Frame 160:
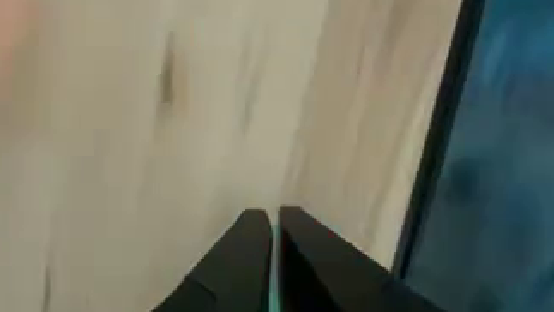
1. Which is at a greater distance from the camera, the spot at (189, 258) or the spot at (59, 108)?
It would be the spot at (189, 258).
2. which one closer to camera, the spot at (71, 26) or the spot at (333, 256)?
The closer one is the spot at (333, 256).
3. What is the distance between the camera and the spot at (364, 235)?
Close to 408 millimetres.
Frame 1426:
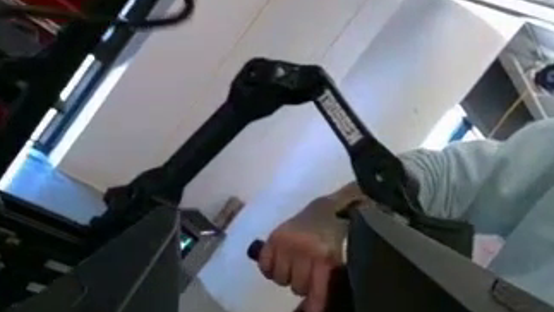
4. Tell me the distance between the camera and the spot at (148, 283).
Roughly 73 millimetres.
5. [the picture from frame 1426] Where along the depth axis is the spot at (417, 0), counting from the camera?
That's 3703 millimetres.
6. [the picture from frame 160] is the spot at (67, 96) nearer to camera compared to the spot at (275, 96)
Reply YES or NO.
YES.
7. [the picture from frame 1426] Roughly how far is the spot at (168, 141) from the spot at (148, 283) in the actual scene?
3438 millimetres or so.
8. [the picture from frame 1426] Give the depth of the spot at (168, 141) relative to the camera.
Somewhere near 3443 millimetres.
